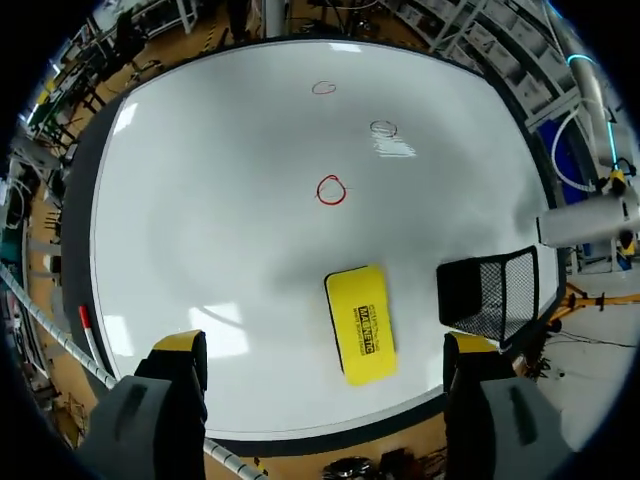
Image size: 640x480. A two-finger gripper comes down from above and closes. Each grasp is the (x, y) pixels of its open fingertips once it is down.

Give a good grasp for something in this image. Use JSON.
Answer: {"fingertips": [[322, 334], [392, 315]]}

